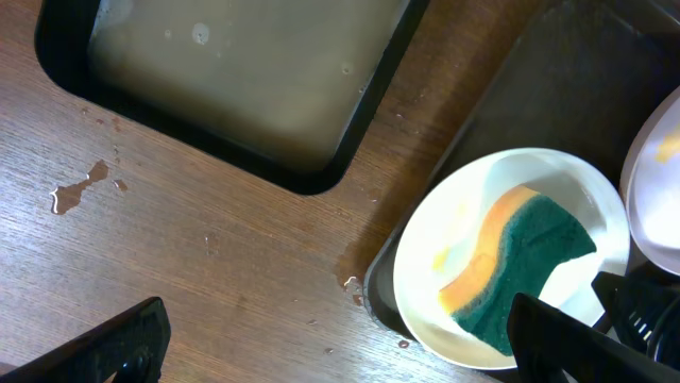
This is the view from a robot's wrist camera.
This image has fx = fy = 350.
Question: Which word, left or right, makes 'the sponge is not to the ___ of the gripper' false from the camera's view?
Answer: Right

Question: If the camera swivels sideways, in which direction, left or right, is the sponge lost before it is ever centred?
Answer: Left

